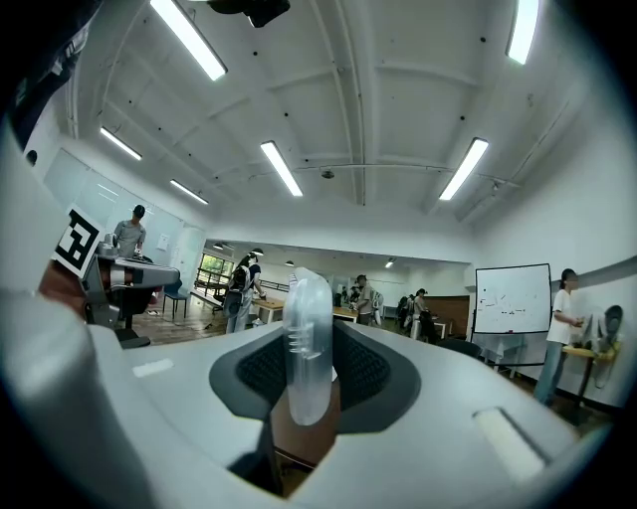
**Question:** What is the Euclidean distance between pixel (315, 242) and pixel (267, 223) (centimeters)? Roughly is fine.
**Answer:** 161 cm

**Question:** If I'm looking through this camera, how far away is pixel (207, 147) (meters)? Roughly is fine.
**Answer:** 2.48 m

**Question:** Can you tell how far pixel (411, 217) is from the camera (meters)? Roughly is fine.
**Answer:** 3.14 m

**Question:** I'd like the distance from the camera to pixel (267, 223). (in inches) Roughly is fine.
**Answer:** 164 in

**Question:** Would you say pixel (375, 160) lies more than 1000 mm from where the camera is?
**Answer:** yes

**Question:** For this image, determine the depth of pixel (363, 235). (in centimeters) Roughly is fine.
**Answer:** 334 cm

